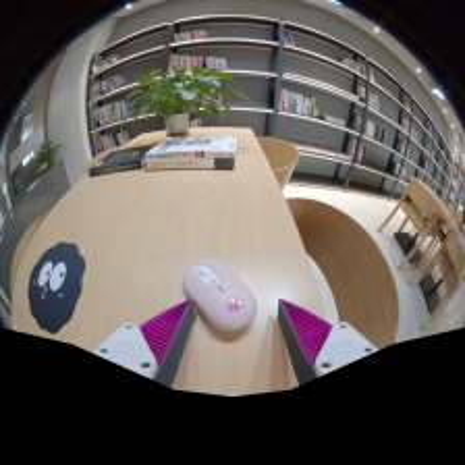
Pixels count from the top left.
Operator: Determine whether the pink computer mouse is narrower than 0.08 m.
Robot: yes
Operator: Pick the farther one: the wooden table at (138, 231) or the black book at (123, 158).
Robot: the black book
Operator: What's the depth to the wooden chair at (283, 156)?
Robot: 0.829 m
